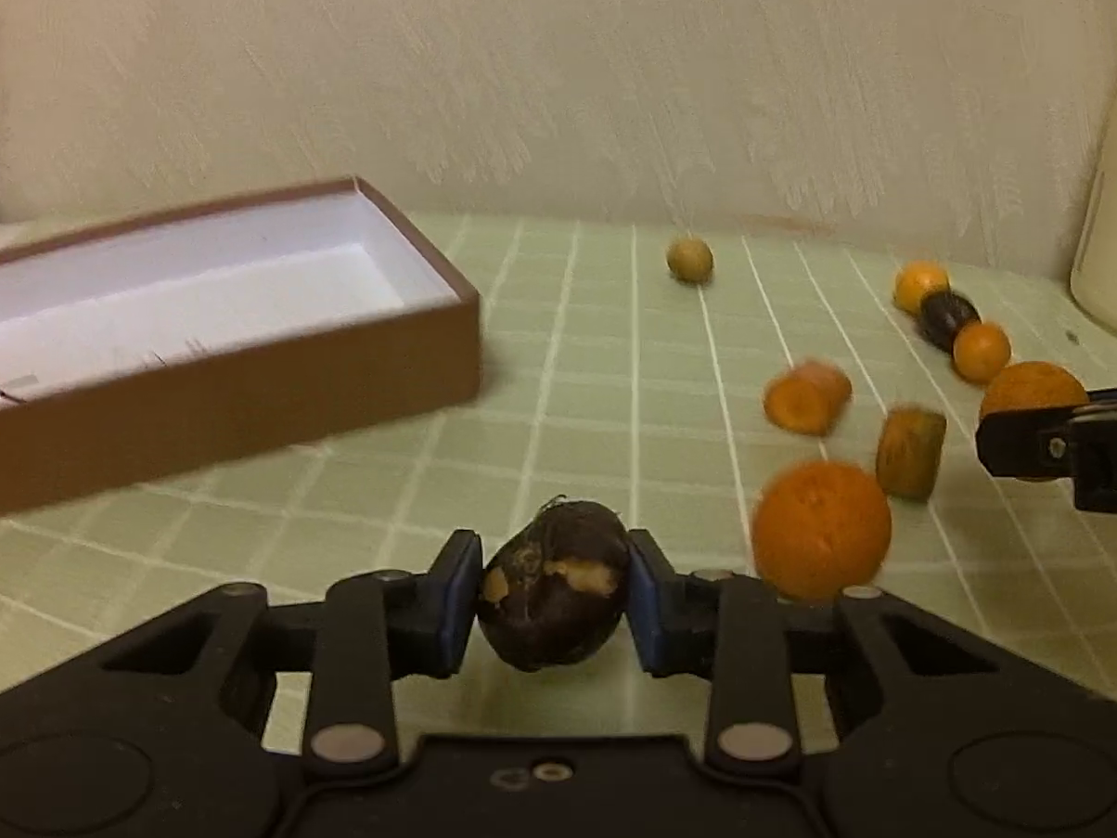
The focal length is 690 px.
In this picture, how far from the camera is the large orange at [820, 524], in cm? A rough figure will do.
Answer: About 18 cm
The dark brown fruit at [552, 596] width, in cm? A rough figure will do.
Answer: About 3 cm
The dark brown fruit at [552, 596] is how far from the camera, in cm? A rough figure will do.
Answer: About 12 cm
